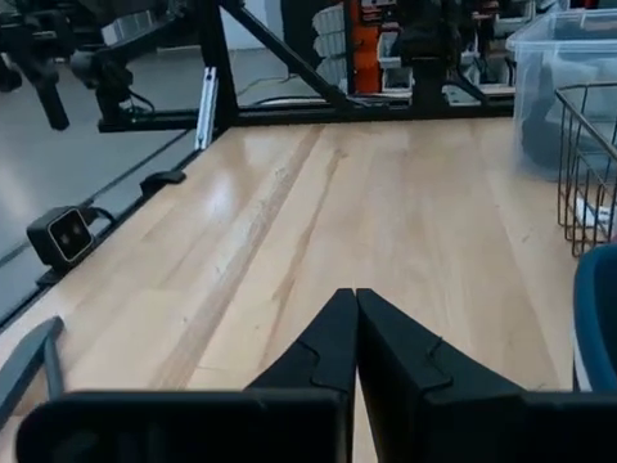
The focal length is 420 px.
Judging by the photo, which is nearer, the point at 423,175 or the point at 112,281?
the point at 112,281

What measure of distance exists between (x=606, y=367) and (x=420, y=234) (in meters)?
0.299

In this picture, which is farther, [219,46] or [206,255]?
[219,46]

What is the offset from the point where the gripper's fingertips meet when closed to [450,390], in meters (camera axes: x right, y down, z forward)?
(0.008, 0.002, -0.052)

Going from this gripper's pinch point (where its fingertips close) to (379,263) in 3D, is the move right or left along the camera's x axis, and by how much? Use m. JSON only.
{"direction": "right", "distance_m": 0.053}

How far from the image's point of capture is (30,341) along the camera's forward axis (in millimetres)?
319

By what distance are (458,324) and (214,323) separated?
18.7cm

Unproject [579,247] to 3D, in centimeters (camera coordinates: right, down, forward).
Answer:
(23.7, 1.4, 36.1)

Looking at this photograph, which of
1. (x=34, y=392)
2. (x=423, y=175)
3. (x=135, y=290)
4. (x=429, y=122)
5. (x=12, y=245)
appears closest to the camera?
(x=34, y=392)

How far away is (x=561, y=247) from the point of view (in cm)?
36.4

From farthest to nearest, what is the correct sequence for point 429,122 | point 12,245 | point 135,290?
point 12,245 → point 429,122 → point 135,290

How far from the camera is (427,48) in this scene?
2.088ft

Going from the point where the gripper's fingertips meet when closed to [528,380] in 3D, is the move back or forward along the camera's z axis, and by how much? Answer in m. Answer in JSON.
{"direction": "forward", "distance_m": 0.145}

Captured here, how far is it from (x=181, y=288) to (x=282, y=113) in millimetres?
483

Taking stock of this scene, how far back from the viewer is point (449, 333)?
294 mm

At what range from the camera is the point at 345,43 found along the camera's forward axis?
2.872 m

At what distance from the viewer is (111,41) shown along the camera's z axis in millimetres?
815

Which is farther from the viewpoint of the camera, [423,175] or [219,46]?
[219,46]

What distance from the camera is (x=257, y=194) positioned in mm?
523

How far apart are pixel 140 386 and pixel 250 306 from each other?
0.327 feet

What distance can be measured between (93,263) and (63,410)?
0.441 m

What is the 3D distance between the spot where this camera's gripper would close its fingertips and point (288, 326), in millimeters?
218

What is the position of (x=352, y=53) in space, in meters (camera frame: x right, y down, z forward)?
(0.305, -1.221, 2.857)

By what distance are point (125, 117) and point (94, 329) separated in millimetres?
629

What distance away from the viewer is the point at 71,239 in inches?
16.49

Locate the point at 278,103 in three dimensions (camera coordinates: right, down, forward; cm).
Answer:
(-5.9, -25.0, 81.5)

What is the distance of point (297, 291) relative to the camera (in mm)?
353
